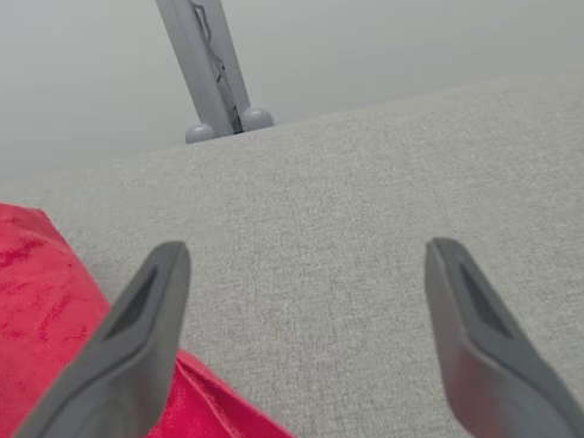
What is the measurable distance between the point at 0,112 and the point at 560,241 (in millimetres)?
657

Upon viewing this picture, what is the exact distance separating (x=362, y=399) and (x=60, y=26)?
575mm

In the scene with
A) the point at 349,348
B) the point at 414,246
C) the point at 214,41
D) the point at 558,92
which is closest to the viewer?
the point at 349,348

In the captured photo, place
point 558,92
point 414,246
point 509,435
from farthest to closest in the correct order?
point 558,92
point 414,246
point 509,435

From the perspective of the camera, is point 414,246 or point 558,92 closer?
point 414,246

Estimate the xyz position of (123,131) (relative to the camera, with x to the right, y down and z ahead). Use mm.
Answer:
(-212, -109, 732)

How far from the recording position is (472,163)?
336 millimetres

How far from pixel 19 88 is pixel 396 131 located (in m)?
0.501

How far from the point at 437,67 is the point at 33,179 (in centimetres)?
47.6

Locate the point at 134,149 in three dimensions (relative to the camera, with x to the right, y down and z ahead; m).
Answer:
(-0.201, -0.088, 0.748)

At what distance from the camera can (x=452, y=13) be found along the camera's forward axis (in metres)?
0.663

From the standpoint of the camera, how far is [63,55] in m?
0.665

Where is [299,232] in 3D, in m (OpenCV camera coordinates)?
(0.003, 0.007, 0.316)

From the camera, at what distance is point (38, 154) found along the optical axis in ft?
2.446

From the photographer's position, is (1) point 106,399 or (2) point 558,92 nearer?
(1) point 106,399

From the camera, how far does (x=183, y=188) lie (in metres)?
0.381

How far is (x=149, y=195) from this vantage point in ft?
1.266

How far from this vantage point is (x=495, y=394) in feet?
0.252

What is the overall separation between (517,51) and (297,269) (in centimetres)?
53.4

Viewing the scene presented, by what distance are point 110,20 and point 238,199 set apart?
0.394 meters

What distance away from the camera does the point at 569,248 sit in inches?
10.61

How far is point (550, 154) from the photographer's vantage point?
1.081ft

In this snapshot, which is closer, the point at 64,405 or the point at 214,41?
the point at 64,405
